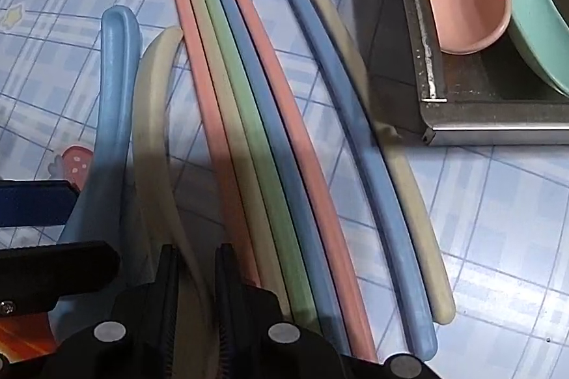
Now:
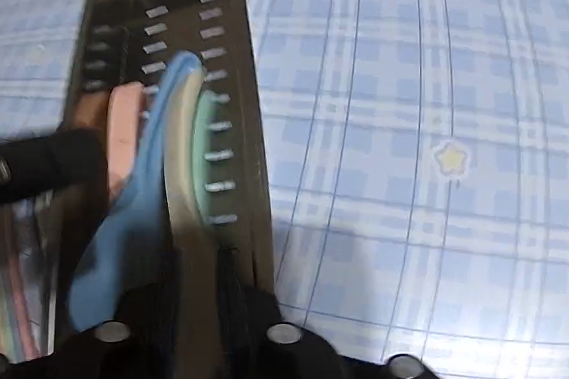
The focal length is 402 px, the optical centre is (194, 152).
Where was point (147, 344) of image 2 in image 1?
on the gripper
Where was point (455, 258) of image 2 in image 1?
out of view
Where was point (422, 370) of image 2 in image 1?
on the gripper
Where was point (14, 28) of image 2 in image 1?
out of view
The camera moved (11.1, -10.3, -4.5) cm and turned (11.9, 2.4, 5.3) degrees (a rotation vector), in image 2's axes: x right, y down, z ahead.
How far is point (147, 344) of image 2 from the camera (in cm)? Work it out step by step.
In image 1: it moves with the camera, so can't triangulate
Depth ~ 7.6 cm
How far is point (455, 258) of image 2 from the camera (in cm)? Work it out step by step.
In image 1: out of view, so can't triangulate
Depth ~ 13.3 cm
